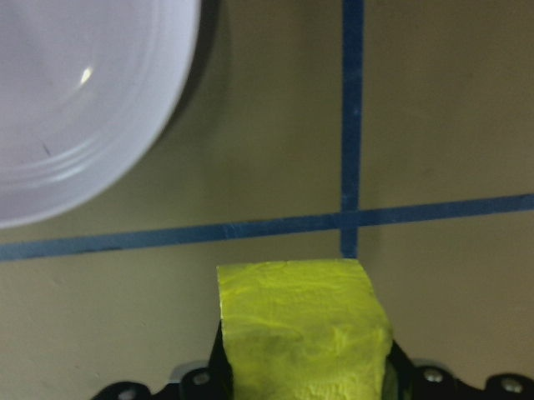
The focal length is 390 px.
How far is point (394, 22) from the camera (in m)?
0.17
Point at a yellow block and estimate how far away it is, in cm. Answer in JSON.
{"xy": [306, 328], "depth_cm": 12.6}
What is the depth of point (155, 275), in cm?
20.9
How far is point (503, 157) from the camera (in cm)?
20.2
